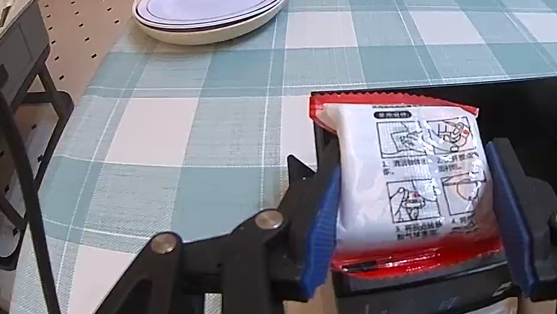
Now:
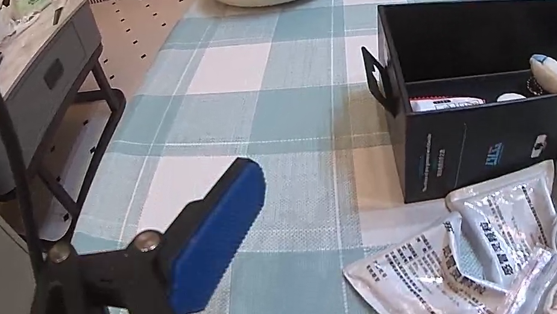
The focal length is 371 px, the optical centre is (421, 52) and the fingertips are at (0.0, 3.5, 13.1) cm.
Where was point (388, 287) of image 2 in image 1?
out of view
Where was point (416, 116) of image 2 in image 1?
[347, 297]
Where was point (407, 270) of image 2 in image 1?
out of view
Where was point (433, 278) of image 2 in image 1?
out of view
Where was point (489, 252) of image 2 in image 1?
out of view
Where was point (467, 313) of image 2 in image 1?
out of view
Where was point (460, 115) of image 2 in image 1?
[402, 290]
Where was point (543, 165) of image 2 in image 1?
[505, 303]
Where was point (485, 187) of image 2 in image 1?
out of view
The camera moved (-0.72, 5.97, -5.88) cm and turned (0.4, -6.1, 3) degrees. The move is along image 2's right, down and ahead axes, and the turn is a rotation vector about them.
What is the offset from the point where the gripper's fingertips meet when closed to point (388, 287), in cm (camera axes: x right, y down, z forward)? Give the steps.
In image 1: out of view, so can't triangulate
Depth by eye: about 15.7 cm
Right of the camera: about -1.7 cm
Down from the camera: about 11.6 cm
Offset = (right, down, depth) - fingertips = (-1.7, 11.6, 15.7) - (0.0, 3.5, 13.1) = (-1.7, 8.1, 2.6) cm
Between the fingers? no
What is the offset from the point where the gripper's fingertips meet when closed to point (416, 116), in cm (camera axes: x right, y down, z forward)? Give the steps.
In image 1: (347, 297)
Lens distortion: too large to triangulate
Depth by eye: about 17.1 cm
Right of the camera = (x - centre x) * depth / focal length = (416 - 421) * 17.1 / 371 = -0.2 cm
Down from the camera = (y - centre y) * depth / focal length = (116 - 52) * 17.1 / 371 = 2.9 cm
Offset = (right, down, depth) - fingertips = (-0.2, 2.9, 17.1) - (0.0, 3.5, 13.1) = (-0.2, -0.6, 4.0) cm
Between the fingers? no
